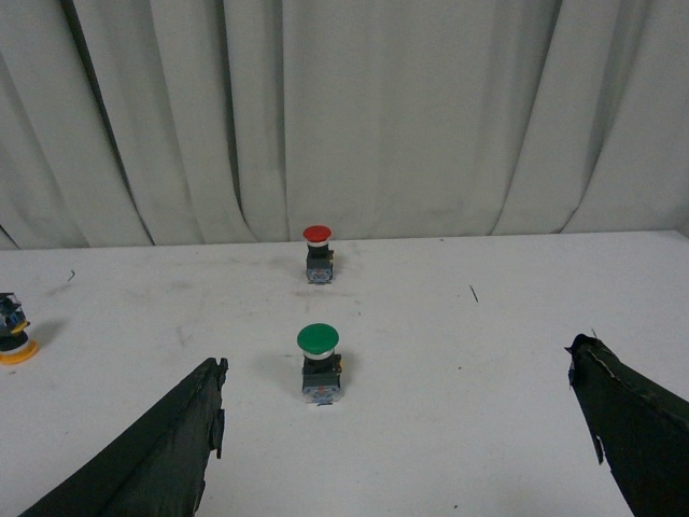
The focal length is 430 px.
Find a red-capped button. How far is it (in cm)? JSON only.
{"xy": [314, 234], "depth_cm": 57.6}
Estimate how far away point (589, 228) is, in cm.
70.6
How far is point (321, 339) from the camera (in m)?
0.389
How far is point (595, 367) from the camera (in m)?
0.091
